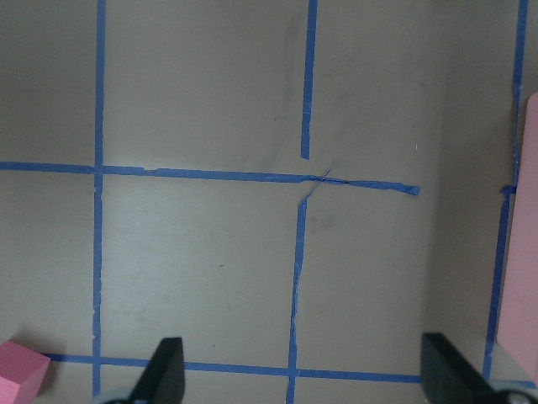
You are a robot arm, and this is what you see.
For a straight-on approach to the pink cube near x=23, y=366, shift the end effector 12.0 in left and 6.5 in down.
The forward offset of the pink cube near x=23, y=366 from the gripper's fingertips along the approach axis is 10.9 in.
